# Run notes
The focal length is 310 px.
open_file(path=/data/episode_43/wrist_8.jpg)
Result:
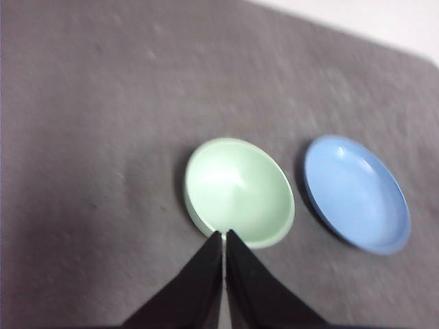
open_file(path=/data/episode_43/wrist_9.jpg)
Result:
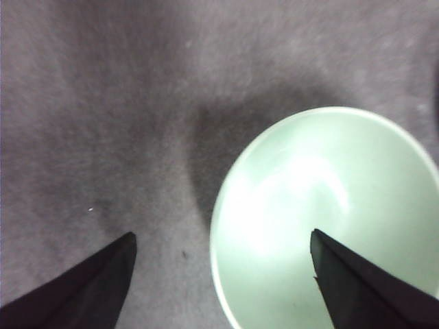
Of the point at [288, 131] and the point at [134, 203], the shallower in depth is the point at [288, 131].
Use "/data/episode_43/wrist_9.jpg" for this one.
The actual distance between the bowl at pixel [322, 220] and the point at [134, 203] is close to 12.3 cm.
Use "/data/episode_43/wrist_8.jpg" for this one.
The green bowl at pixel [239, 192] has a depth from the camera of 40.5 cm.
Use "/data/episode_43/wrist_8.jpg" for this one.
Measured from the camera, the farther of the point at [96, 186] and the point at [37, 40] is the point at [37, 40].
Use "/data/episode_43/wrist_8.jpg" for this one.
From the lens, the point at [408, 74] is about 88.7 cm away.
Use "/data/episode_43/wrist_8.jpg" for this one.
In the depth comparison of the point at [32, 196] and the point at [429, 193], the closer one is the point at [32, 196].
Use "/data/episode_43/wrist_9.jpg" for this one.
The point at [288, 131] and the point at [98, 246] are 13.1 cm apart.
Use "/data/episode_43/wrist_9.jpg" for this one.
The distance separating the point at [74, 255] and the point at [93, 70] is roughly 11.2 cm.
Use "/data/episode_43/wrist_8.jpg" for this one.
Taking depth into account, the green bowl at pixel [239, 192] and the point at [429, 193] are 43.5 cm apart.
